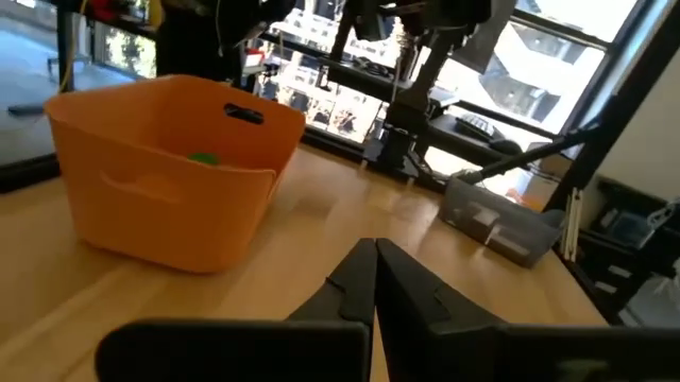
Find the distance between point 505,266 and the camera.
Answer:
I'd estimate 0.530 m.
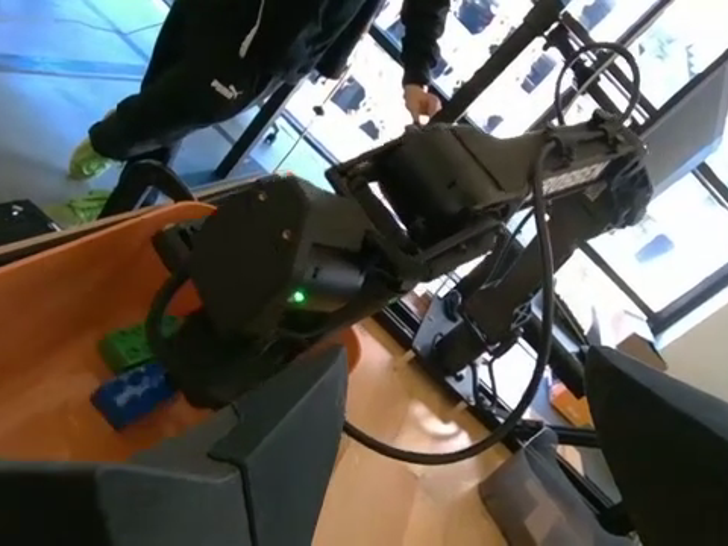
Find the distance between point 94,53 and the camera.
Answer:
I'd estimate 2.290 m.
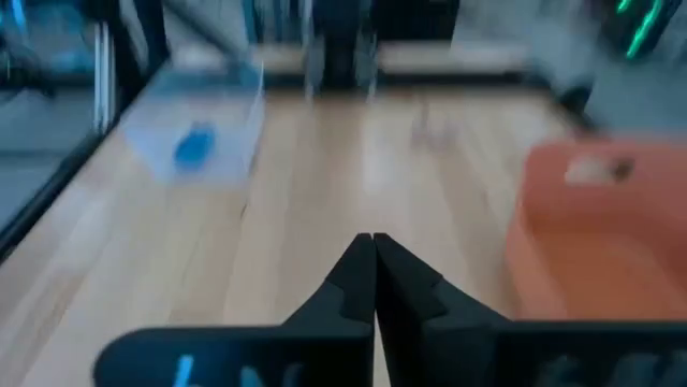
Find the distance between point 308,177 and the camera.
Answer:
I'd estimate 0.440 m.
